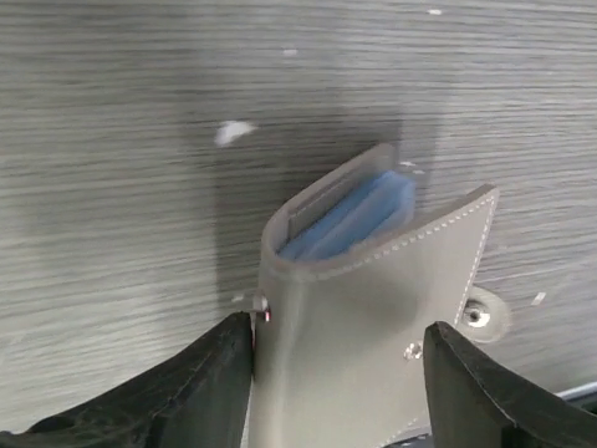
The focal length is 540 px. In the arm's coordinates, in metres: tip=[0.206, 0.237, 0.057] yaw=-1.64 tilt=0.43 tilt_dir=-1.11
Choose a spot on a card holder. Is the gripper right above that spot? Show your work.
Card holder: pixel (355, 303)
Going straight down, the gripper lands at: (337, 331)
Error right in the image: about 0.003 m
Error up in the image: about 0.014 m
Image right, in the arm's axes = (cos(yaw), sin(yaw)) = (cos(-1.64), sin(-1.64)) = (-0.069, -0.998)
Image up, in the arm's axes = (-sin(yaw), cos(yaw)) = (0.998, -0.069)
Move = error right * image right + error up * image up = 0.003 * (-0.069, -0.998) + 0.014 * (0.998, -0.069) = (0.014, -0.004) m
New position = tip + move = (0.206, 0.237) + (0.014, -0.004) = (0.220, 0.233) m
Length of the move = sqrt(0.014^2 + (-0.004)^2) = 0.015 m
Lined up (within 0.02 m)? 0.015 < 0.02, so yes
